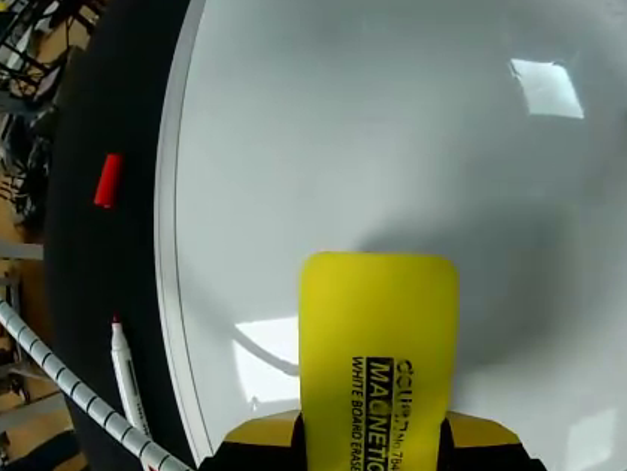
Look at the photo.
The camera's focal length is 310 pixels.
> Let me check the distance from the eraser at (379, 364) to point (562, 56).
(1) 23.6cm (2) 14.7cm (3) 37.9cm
1
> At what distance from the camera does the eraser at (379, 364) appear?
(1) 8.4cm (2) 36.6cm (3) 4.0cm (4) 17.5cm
1
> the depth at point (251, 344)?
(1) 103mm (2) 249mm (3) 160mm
3
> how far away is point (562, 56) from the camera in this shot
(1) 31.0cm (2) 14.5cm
2
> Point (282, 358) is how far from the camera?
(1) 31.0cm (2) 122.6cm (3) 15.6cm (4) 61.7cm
3
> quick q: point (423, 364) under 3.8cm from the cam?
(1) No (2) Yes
1
